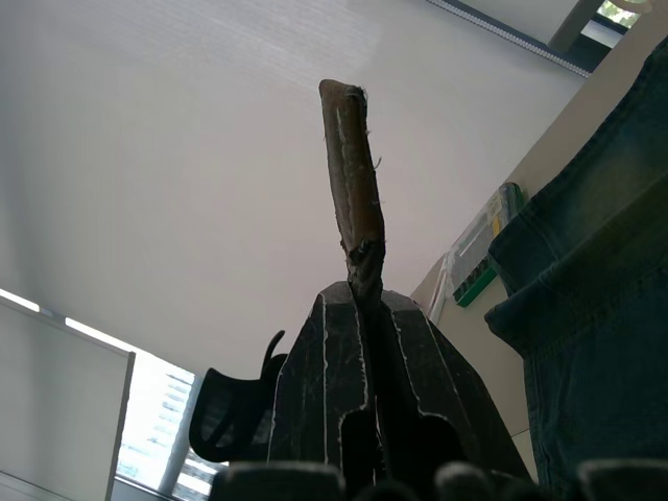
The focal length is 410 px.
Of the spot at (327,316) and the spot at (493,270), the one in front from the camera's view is the spot at (327,316).
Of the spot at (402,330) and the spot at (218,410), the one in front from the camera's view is the spot at (402,330).
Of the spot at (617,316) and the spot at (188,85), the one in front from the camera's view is the spot at (617,316).
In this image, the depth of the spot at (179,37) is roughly 824 millimetres.
